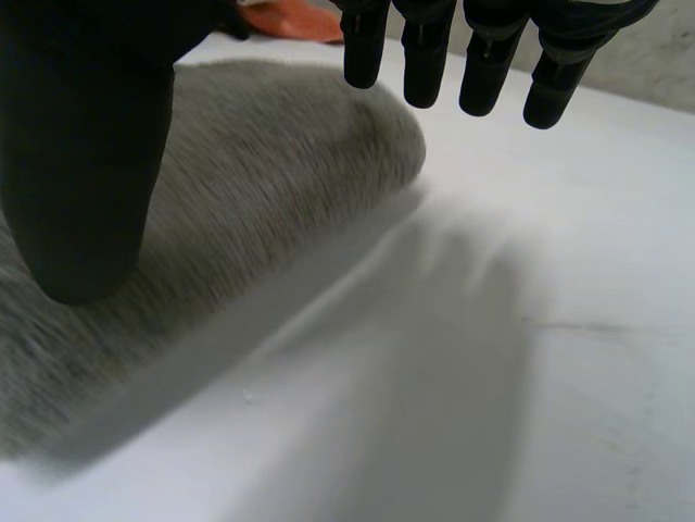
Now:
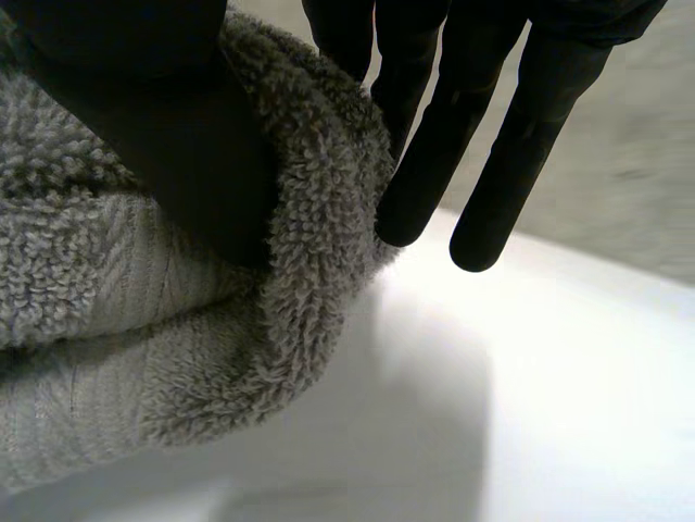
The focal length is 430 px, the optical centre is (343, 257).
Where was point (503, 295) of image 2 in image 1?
out of view
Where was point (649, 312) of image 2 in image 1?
out of view
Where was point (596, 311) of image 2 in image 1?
out of view
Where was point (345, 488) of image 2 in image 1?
[619, 329]
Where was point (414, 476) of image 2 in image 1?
[675, 330]
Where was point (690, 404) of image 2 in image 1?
out of view
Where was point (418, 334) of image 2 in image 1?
[653, 226]
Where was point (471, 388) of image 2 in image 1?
out of view
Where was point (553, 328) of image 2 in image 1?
out of view
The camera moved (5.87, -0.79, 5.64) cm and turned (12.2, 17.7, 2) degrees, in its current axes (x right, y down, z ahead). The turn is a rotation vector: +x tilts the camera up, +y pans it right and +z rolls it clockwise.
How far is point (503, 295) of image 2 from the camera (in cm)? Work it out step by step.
In image 1: out of view, so can't triangulate
Depth ≈ 33.5 cm
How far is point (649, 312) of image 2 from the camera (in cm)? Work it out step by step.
In image 1: out of view, so can't triangulate
Depth ≈ 37.9 cm
